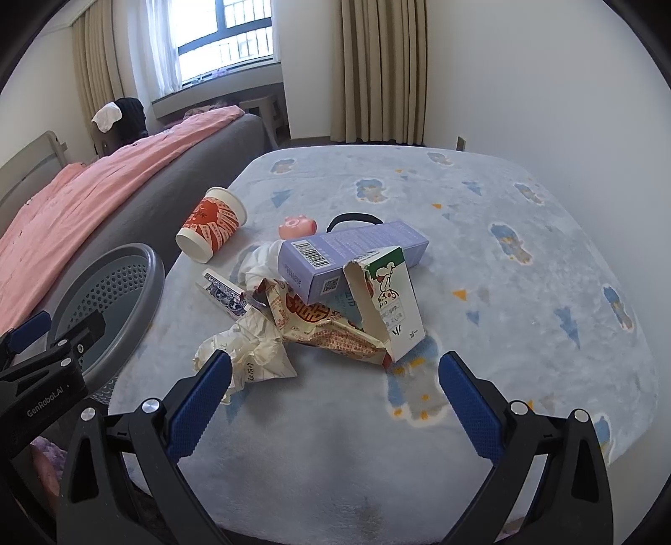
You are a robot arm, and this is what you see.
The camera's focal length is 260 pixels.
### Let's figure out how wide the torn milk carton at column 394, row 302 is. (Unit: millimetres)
44 millimetres

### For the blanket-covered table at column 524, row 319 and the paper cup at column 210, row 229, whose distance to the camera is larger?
the paper cup

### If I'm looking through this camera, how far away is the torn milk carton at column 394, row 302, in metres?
0.180 metres

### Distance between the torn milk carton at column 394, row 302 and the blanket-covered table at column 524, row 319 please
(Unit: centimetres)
16.1 centimetres

